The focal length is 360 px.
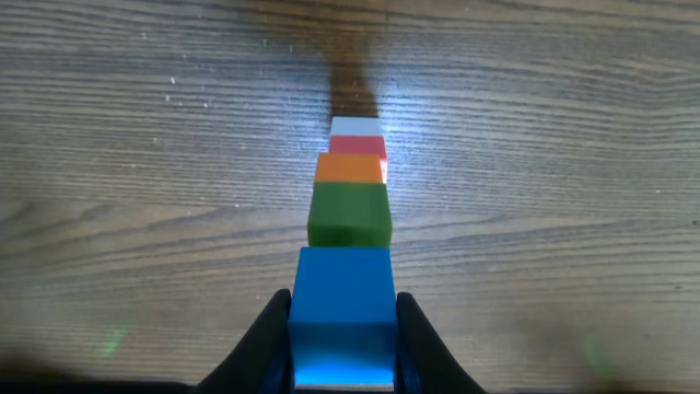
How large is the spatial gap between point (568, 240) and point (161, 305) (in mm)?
298

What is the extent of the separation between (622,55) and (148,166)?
263 millimetres

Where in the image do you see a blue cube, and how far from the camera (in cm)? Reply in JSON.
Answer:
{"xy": [341, 312], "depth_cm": 7.7}

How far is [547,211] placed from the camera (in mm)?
225

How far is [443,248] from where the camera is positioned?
0.794 ft

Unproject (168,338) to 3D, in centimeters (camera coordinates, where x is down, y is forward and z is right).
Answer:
(11.4, 29.5, -14.9)

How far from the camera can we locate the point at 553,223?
0.230 metres

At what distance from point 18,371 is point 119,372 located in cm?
9.0

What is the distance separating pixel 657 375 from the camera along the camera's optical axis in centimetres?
31.6

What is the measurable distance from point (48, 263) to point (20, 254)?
0.71 inches

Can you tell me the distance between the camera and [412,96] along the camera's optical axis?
0.620 feet

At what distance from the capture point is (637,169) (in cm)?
21.0

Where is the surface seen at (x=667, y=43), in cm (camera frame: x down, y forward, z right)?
(-7.7, 17.5, 15.6)

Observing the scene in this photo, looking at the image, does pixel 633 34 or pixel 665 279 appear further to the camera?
pixel 665 279

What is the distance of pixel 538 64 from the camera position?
0.588 feet

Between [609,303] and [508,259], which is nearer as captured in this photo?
[508,259]

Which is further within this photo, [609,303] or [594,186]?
[609,303]

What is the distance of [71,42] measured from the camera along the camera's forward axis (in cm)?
17.6
